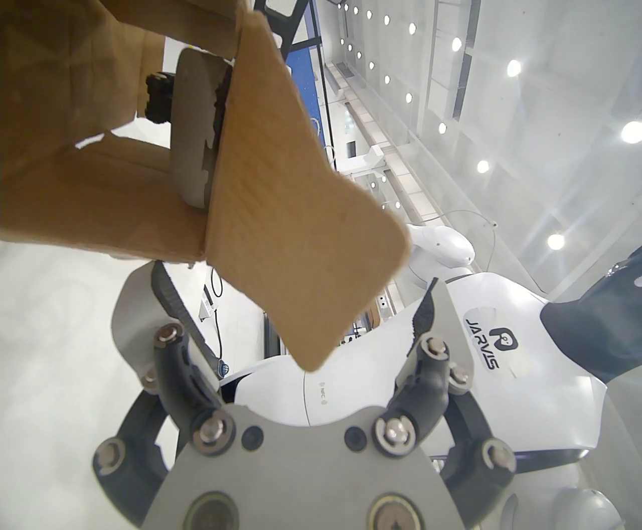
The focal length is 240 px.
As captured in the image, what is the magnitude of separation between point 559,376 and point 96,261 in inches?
22.87

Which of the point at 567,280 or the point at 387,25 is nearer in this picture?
the point at 567,280

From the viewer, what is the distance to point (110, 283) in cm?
27.6

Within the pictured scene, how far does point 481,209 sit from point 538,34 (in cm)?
255.6

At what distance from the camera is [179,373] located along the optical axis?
0.233 ft

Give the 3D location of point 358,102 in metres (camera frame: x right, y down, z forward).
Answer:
(1.388, -4.481, 6.294)

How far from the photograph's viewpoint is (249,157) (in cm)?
5.6

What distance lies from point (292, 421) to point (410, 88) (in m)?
6.55

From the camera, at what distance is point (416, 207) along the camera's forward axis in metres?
5.36

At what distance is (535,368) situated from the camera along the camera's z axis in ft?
0.94

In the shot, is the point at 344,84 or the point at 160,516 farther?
the point at 344,84

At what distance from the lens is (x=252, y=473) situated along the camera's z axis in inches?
1.95

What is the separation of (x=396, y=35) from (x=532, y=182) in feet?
13.70

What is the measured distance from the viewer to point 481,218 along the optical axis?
14.129ft

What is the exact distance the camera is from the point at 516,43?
112.80 inches

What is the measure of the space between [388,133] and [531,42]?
3522mm

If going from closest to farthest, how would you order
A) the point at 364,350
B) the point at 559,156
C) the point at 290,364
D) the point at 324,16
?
the point at 364,350
the point at 290,364
the point at 559,156
the point at 324,16

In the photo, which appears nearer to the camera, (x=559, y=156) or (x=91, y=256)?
(x=91, y=256)

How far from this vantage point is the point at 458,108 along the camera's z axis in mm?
4273

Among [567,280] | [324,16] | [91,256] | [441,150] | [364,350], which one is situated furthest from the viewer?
[324,16]

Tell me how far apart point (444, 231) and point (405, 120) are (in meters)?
6.43

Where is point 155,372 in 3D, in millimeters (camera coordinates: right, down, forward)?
(-47, 32, 73)

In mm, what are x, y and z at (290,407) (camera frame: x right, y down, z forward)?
(-31, 265, 456)
